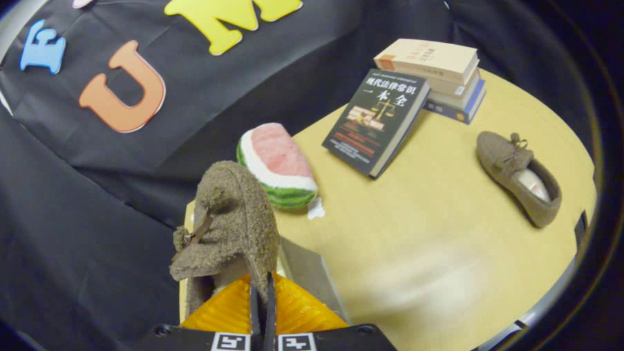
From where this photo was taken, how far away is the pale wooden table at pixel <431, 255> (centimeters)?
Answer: Approx. 30.9cm
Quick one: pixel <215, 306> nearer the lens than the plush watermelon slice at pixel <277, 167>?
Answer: Yes
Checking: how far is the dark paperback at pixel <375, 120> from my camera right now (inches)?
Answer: Approx. 18.7in
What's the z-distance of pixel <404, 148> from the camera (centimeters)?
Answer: Approx. 48.4cm
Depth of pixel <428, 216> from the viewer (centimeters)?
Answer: Approx. 35.8cm
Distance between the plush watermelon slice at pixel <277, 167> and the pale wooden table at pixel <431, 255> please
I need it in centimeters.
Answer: Approx. 35.3cm
